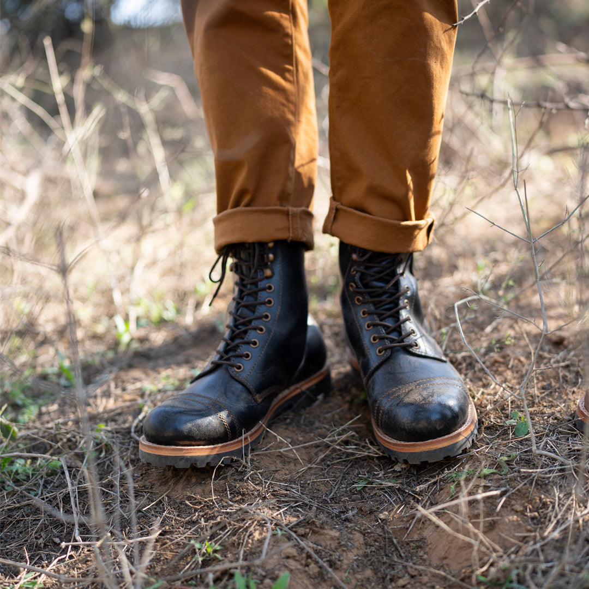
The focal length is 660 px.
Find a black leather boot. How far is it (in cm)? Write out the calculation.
Position in the image: (245, 365)
Edges: (185, 468), (301, 245)
Size in pixels = sqrt((301 - 185)^2 + (468 - 245)^2) = 251 px
Actual size ≈ 29.0 cm
Depth = focal length * actual size / size in pixels = 660 * 29.0 / 251 = 76.3 cm
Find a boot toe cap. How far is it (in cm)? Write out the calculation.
Position in the image: (422, 409)
Edges: (374, 420), (469, 400)
Size in pixels = sqrt((469 - 374)^2 + (420 - 400)^2) = 97 px
Actual size ≈ 9.7 cm
Depth = focal length * actual size / size in pixels = 660 * 9.7 / 97 = 66.0 cm
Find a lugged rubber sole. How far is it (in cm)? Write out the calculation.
Position in the image: (245, 440)
Edges: (142, 462), (330, 385)
Size in pixels = sqrt((330 - 142)^2 + (462 - 385)^2) = 203 px
Actual size ≈ 21.6 cm
Depth = focal length * actual size / size in pixels = 660 * 21.6 / 203 = 70.2 cm
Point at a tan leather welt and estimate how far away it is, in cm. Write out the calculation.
Position in the image: (240, 440)
Edges: (144, 451), (328, 372)
Size in pixels = sqrt((328 - 144)^2 + (451 - 372)^2) = 200 px
Actual size ≈ 21.4 cm
Depth = focal length * actual size / size in pixels = 660 * 21.4 / 200 = 70.6 cm
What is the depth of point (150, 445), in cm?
68.6
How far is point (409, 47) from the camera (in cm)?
66.7
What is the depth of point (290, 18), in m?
0.726
